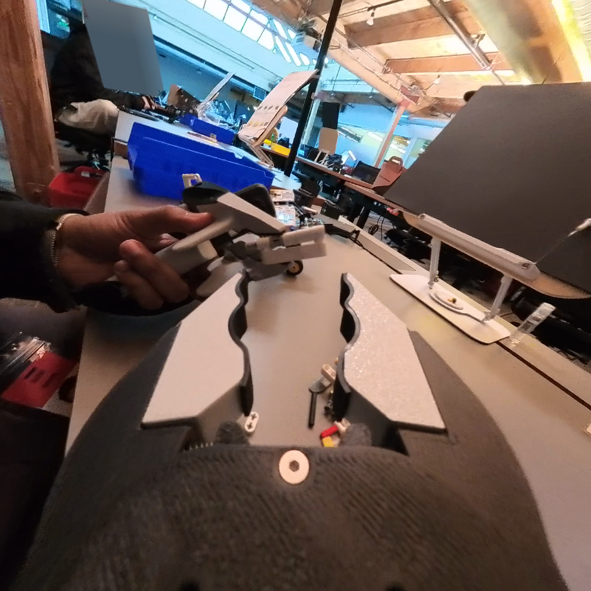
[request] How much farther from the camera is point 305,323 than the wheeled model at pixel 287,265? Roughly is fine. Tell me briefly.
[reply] 15 cm.
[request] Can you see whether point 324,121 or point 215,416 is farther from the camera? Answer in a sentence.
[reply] Point 324,121 is the farther one.
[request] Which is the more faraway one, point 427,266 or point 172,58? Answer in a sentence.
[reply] I think point 172,58.
